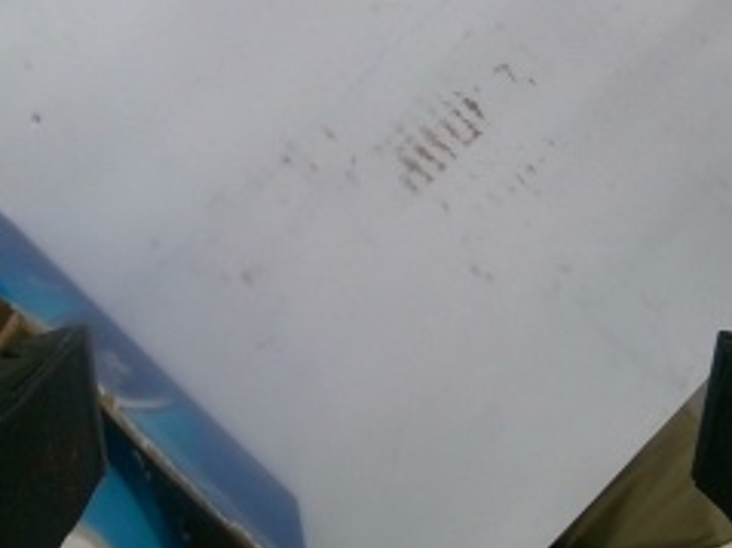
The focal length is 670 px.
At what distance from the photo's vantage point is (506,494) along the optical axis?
0.423 meters

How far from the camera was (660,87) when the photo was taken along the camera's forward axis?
0.461 meters

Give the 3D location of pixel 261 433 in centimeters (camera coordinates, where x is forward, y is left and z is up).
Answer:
(39.4, 6.3, -9.6)

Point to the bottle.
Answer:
[133,546]

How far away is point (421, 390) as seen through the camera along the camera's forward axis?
1.366 ft

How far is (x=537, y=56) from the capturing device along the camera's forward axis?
0.446 metres

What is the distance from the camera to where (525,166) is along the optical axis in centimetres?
43.8

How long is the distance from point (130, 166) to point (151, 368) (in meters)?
0.121

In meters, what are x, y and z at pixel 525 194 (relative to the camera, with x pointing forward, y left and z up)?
(0.437, -0.102, 0.051)

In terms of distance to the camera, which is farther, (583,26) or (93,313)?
(583,26)

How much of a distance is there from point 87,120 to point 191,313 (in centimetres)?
13.0

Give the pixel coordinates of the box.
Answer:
(188, 448)

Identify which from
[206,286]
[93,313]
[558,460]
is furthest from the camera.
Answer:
[558,460]

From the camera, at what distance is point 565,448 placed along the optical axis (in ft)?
1.421

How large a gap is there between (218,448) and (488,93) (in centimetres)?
27.6

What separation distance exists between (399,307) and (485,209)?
0.084m

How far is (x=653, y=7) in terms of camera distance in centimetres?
46.5

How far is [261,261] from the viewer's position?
1.321ft

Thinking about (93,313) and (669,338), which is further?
(669,338)
